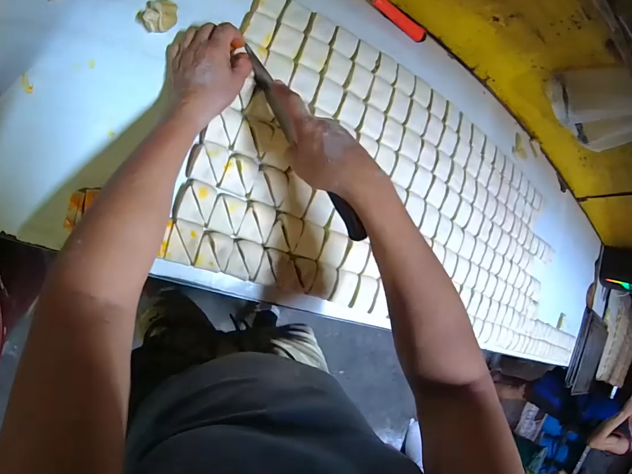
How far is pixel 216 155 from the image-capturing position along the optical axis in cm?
43.1

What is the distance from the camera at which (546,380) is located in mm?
1550

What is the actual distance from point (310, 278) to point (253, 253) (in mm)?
97

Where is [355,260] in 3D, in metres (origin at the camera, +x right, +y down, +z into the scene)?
(0.061, 0.036, 0.550)

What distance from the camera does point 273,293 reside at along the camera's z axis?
0.500 metres

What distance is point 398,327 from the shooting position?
35.5 cm

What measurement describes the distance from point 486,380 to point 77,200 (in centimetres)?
48.7

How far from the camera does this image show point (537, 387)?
60.23 inches

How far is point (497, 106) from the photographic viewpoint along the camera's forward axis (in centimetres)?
74.0

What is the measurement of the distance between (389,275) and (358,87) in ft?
1.069

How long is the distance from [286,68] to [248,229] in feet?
0.766

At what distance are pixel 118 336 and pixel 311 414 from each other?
0.582ft

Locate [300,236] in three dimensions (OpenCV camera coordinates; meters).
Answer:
(-0.021, -0.001, 0.499)

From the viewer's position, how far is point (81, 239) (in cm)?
24.4

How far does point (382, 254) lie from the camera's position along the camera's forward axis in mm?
352

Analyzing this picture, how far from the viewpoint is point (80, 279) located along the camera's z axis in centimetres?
22.8

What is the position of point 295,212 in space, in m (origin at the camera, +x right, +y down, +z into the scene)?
(-0.028, -0.033, 0.490)
